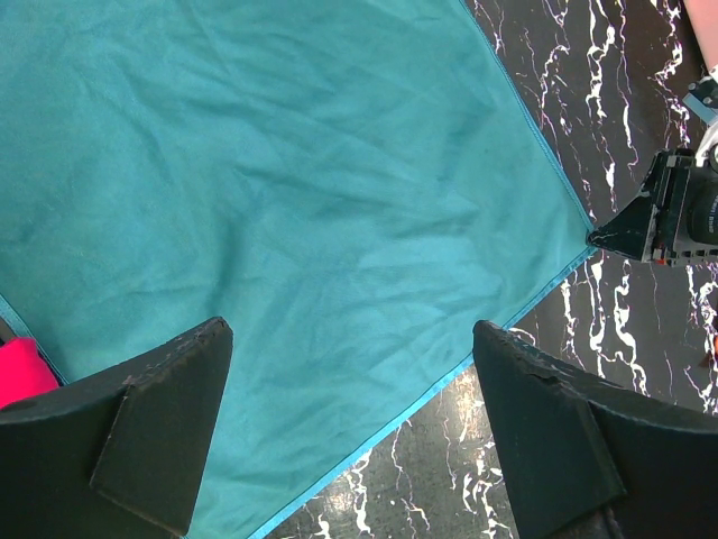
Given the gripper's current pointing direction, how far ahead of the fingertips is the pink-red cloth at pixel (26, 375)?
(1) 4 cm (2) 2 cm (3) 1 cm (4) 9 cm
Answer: (1)
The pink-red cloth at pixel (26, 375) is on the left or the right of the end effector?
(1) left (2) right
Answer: (1)
